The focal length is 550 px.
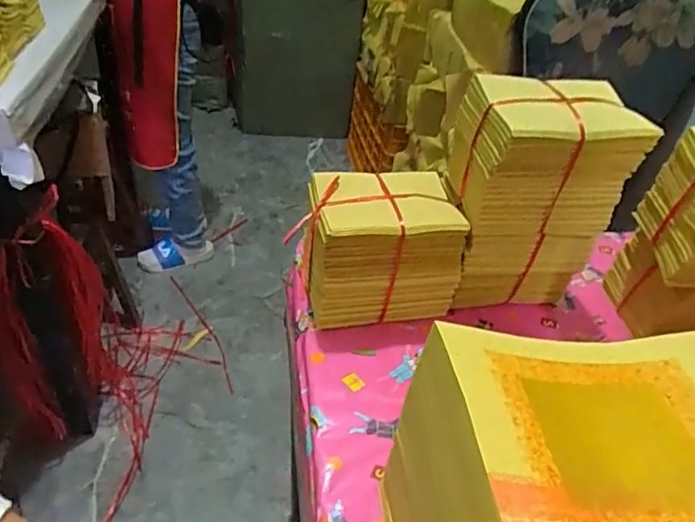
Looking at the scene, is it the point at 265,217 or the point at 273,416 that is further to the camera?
the point at 265,217

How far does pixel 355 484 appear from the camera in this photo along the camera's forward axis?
19.75 inches

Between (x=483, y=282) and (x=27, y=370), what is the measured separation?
3.237ft

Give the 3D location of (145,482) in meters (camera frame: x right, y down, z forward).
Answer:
(-0.459, 0.501, 1.260)

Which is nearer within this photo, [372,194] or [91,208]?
[372,194]

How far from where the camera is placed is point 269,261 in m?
1.884

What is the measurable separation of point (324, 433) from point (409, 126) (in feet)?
4.302

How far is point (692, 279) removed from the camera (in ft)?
1.903

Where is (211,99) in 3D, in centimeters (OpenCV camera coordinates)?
(-59.4, -70.3, 241.7)

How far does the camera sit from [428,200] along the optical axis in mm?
617

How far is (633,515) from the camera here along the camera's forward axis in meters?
0.305

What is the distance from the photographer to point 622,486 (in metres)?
0.318

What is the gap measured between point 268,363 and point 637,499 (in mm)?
1302

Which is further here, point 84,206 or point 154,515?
point 84,206

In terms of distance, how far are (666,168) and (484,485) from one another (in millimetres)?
470

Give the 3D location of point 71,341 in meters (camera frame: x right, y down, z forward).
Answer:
(-0.584, 0.171, 1.172)

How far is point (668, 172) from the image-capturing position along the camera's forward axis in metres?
0.599

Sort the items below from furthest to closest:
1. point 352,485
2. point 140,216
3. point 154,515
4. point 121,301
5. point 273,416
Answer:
1. point 140,216
2. point 121,301
3. point 273,416
4. point 154,515
5. point 352,485

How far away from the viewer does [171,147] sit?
1513 mm

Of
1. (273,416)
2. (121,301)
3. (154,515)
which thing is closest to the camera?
(154,515)

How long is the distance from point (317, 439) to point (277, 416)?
898mm

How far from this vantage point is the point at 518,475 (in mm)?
299

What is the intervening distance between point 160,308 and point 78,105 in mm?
628
